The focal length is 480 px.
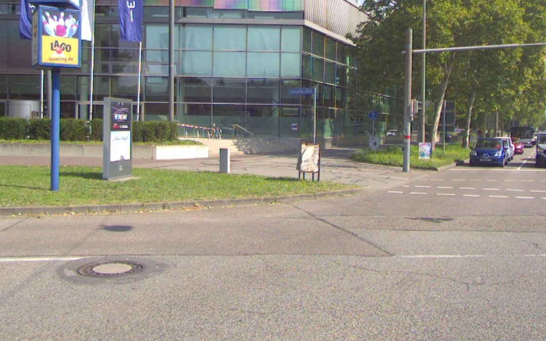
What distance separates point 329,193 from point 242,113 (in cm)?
2335

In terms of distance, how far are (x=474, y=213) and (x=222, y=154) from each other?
8.41 m

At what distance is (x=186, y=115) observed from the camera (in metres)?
35.7

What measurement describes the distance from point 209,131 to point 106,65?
9232mm

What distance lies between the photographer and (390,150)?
31254mm

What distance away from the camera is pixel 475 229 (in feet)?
29.2

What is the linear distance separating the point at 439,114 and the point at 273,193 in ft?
95.6

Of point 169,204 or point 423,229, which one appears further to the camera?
point 169,204

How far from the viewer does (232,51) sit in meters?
36.0

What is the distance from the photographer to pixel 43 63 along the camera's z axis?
10.3m

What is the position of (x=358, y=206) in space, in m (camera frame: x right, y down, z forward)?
(1.92, 0.78, 11.43)

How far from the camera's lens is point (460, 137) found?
4733 cm

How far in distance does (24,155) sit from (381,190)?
16.0 m

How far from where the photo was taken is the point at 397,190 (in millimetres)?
14975

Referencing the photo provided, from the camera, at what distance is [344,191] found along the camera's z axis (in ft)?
47.5

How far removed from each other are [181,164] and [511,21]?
19204mm

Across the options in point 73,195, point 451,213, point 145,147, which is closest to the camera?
point 73,195

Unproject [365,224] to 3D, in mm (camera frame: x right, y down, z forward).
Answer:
(1657, 933, 9180)

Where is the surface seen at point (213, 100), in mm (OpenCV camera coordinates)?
(-4575, -5108, 35916)

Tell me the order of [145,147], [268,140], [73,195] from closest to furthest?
1. [73,195]
2. [145,147]
3. [268,140]

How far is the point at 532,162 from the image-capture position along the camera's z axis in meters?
28.2

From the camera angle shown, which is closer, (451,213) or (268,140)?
(451,213)

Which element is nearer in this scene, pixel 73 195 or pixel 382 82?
pixel 73 195
